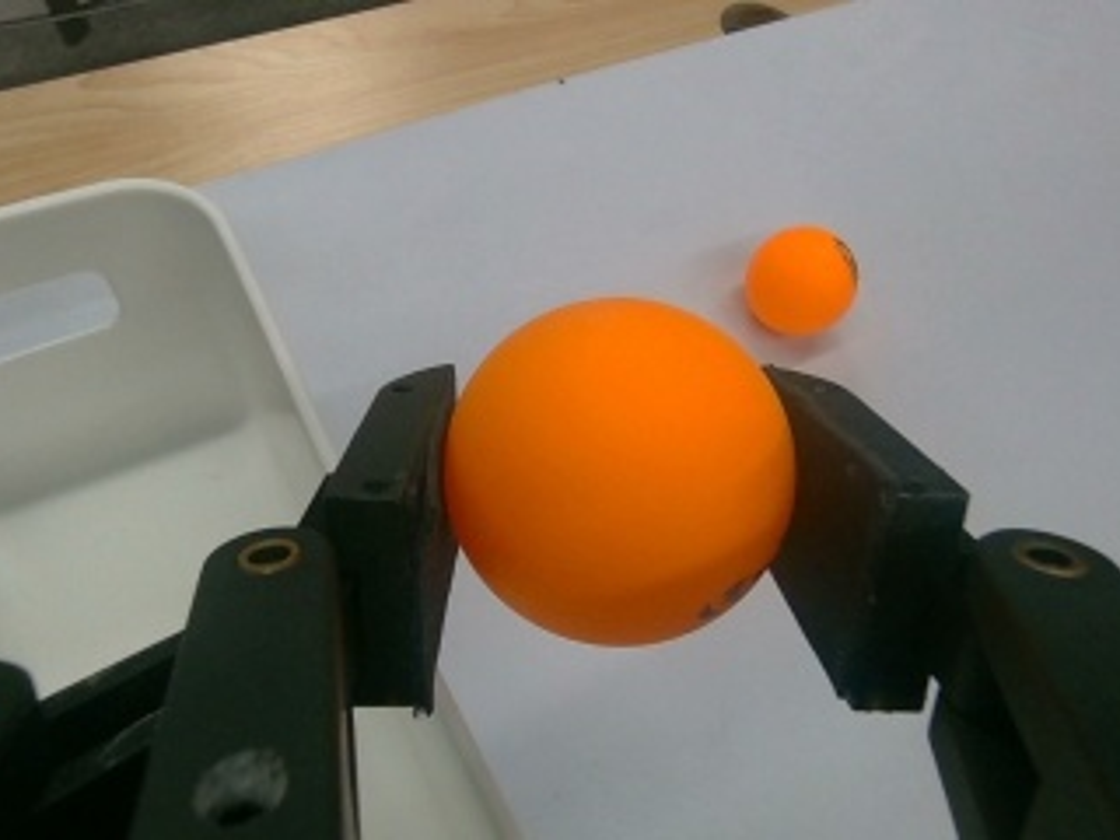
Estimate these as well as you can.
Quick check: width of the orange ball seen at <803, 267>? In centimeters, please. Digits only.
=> 3.8
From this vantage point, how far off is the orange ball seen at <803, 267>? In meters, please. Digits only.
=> 0.270
